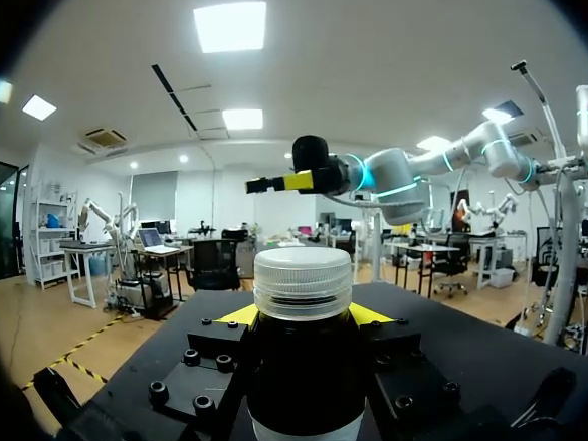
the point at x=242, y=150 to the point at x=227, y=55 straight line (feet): 6.7
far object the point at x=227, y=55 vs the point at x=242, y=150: point at x=242, y=150
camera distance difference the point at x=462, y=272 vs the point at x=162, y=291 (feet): 1.2
